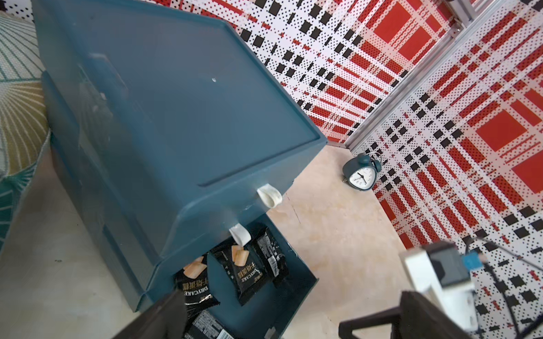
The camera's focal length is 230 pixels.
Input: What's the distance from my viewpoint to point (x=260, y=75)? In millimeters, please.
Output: Approximately 282 mm.
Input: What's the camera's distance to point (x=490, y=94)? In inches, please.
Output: Depth: 21.4 in.
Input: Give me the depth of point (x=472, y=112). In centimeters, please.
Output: I'd estimate 57.3 cm.
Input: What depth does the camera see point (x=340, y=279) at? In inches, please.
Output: Its depth is about 17.7 in.
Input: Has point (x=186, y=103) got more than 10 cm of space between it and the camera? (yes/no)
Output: Yes
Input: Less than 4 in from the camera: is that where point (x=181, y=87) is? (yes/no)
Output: No
